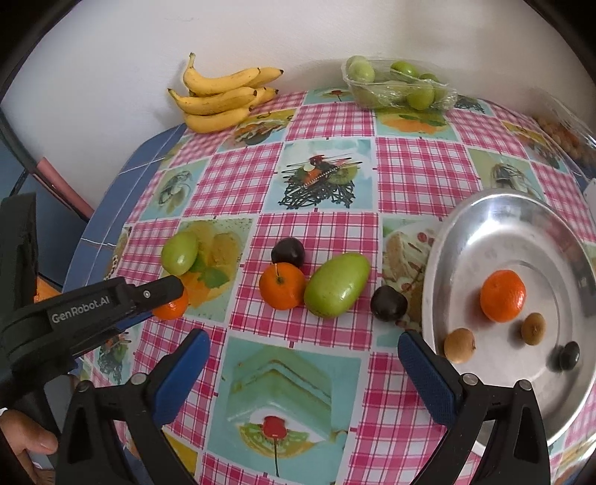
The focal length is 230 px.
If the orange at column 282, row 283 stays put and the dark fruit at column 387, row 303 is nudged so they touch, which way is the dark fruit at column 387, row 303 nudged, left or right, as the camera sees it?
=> left
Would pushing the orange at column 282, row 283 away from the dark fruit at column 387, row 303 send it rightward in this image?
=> no
